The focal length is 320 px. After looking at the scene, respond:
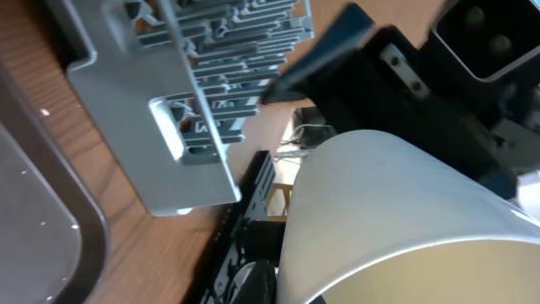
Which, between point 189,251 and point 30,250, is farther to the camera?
point 189,251

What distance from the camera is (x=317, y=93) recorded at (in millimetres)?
198

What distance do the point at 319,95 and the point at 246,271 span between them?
339mm

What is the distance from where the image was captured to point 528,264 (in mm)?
83

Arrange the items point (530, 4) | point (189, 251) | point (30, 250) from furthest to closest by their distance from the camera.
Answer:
point (189, 251), point (30, 250), point (530, 4)

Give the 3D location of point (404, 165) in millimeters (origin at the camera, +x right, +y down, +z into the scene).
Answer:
(35, 4, 84)

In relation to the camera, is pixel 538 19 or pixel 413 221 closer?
pixel 413 221

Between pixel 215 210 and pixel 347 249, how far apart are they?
0.406 m

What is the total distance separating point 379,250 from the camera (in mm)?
57

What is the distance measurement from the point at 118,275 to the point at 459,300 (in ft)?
0.894

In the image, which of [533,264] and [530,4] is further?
[530,4]

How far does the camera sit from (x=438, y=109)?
171mm

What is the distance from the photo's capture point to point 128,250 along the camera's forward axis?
0.294 meters

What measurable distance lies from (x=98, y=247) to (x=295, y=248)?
23.1 centimetres

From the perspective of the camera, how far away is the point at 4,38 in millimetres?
205

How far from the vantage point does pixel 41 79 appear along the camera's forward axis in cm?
22.7

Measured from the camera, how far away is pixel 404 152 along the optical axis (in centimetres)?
9.5

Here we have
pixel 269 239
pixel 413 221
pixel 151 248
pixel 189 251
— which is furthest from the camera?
pixel 269 239

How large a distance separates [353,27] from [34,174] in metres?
0.223

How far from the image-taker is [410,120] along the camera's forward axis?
17.7 cm

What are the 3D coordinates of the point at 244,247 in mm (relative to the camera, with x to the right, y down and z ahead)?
(-35, 134, 448)

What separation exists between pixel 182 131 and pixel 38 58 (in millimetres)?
111

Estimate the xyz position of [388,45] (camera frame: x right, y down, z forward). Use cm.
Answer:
(6.6, -6.0, 18.0)
